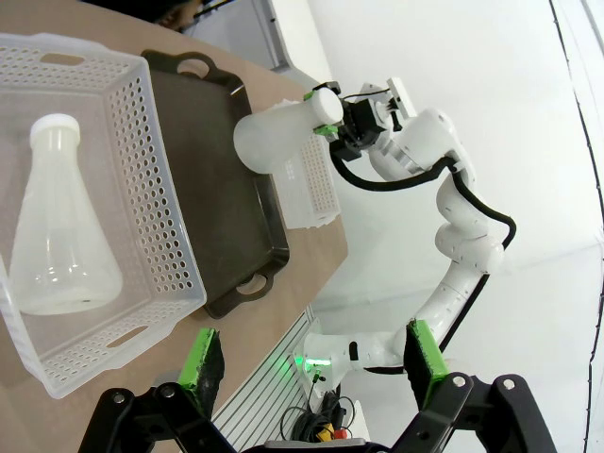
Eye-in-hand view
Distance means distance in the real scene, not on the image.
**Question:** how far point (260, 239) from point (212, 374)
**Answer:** 516 mm.

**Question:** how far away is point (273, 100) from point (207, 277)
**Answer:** 521 mm.

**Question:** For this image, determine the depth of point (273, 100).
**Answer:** 812 mm.

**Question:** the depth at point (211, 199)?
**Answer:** 520 mm.

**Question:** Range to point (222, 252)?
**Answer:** 519 mm.

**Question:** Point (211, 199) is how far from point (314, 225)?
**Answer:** 286 mm.

